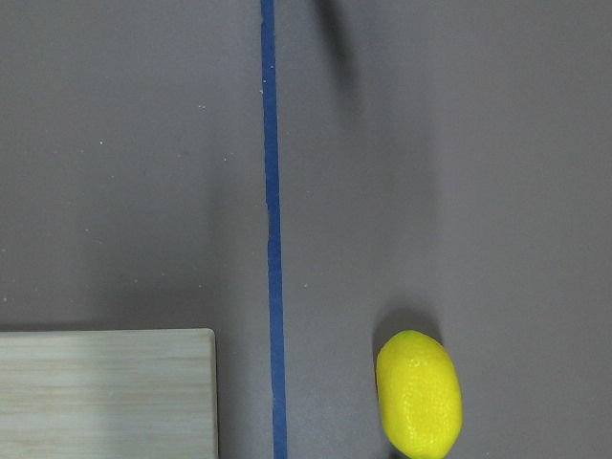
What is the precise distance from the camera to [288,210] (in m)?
0.327

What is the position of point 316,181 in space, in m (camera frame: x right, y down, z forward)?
(0.007, -0.035, 0.328)

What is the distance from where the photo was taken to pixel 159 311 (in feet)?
1.071

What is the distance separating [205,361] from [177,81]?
0.205 metres

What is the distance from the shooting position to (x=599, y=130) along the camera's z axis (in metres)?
0.330

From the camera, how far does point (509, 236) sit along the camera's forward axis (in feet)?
1.079

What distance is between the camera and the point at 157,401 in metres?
0.313

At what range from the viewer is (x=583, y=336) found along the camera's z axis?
329 millimetres

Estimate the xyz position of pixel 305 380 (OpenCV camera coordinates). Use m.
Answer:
(-0.001, 0.113, 0.327)

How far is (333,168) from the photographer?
0.328m

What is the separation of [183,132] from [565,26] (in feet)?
0.973

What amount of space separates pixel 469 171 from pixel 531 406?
0.594 feet

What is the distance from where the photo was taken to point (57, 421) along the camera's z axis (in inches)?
12.28

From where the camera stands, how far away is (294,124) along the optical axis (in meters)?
0.327

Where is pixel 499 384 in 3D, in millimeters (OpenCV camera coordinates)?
(143, 117, 328)

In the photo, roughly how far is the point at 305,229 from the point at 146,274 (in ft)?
0.400

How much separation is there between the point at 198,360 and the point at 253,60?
222mm

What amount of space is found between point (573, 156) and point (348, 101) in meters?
0.173
